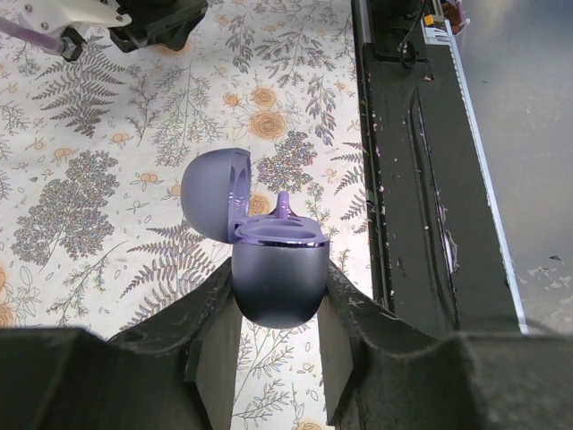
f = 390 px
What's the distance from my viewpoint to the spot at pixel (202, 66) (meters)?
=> 0.470 m
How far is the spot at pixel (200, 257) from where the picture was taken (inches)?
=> 14.3 in
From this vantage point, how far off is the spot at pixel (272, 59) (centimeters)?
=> 48.6 cm
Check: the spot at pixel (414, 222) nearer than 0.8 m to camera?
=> Yes
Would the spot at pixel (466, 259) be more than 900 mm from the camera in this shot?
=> No
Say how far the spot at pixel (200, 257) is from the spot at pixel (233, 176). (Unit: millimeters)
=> 274 mm
